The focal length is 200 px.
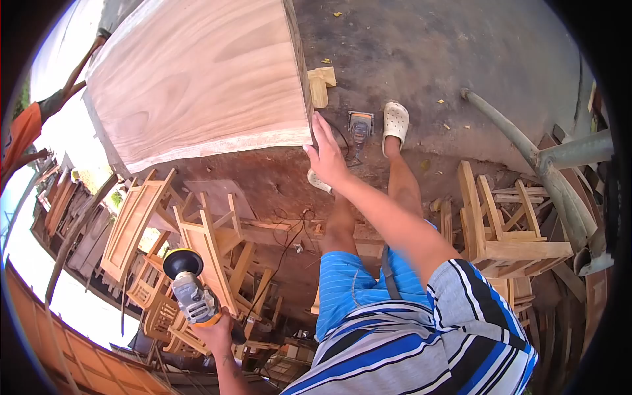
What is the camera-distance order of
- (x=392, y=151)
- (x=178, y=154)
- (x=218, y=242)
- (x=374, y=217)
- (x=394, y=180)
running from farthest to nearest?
(x=218, y=242) → (x=392, y=151) → (x=394, y=180) → (x=178, y=154) → (x=374, y=217)

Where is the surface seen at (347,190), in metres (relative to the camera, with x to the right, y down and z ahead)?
(0.070, -0.029, 0.382)

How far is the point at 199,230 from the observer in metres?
1.429

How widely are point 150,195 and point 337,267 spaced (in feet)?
5.738

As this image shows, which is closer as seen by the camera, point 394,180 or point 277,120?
point 277,120

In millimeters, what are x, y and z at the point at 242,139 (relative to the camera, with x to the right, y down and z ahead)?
(-163, -158, 453)

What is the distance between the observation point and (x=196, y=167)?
1.482m

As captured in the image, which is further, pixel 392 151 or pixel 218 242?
pixel 218 242

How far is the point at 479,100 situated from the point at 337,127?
0.636m

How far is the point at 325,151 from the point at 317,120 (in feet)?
0.244

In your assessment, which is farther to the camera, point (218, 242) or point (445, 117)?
point (218, 242)

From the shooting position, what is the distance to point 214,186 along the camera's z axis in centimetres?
168.4

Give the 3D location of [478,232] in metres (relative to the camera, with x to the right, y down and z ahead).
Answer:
(0.698, 0.112, 0.623)

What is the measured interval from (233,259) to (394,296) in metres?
2.106

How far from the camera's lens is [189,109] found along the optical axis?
0.412 metres

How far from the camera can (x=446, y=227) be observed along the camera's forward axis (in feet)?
3.441

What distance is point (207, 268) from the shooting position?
1607 millimetres

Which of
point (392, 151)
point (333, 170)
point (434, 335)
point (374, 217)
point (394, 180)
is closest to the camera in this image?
point (434, 335)

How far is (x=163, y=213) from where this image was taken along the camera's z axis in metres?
1.436

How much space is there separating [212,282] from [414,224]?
6.050 ft

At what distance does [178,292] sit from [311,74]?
672 millimetres

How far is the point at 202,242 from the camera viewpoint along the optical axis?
58.56 inches

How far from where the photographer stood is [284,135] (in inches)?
16.52
